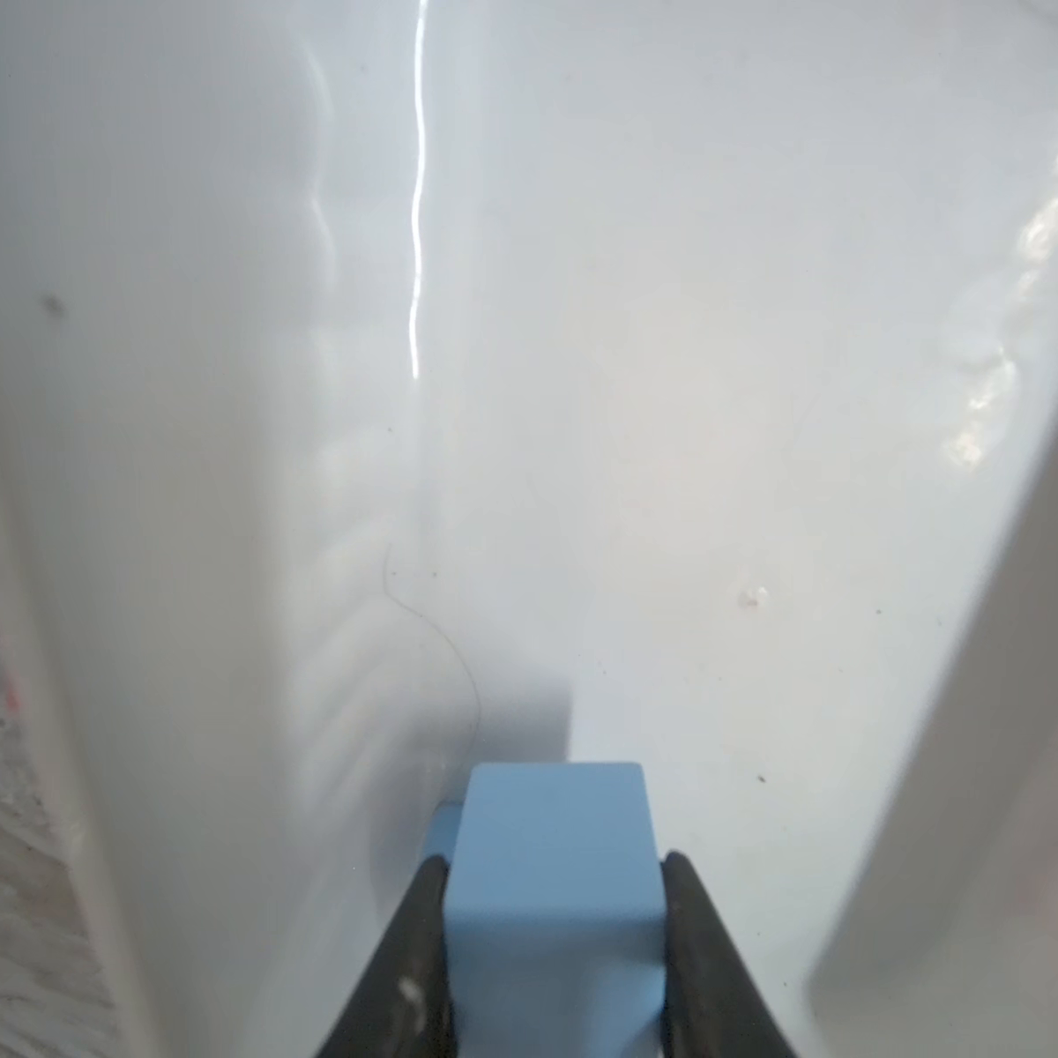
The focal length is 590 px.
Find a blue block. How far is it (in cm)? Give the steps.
Location: (553, 897)
Opposite edges: (444, 910), (665, 910)
Size in the image = 665 − 444 = 221 px
Actual size ≈ 2.7 cm
Depth = focal length × actual size ÷ size in the image = 590 × 2.7 ÷ 221 = 7.2 cm
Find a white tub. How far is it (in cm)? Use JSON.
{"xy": [629, 380], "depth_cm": 9.6}
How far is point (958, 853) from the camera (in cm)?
12.9
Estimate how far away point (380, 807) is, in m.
0.139
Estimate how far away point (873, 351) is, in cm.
9.2
